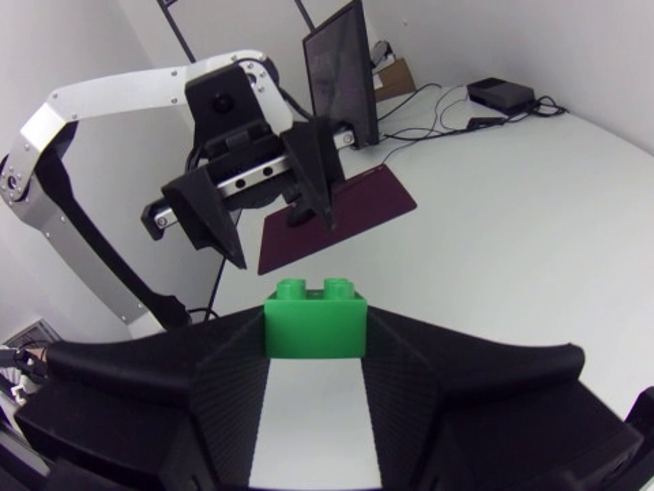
Estimate how far from the lens pixel column 387, row 74 is.
=> 6.0 feet
How far does pixel column 181, row 32 lie from the point of view of this shot?
=> 6.4 feet
Give me the direct distance from pixel column 181, row 32 to pixel column 354, row 445.
=> 9.6 feet
How far does the camera sit from pixel column 390, row 38?
=> 5.7 feet
How far does pixel column 517, row 134 lie from the point of view of this shot?
=> 2.0 feet
which of pixel column 409, row 66 and pixel column 365, row 64 does the camera see from farther away
=> pixel column 409, row 66
Report the depth value at pixel column 354, row 445.
=> 1.0 feet
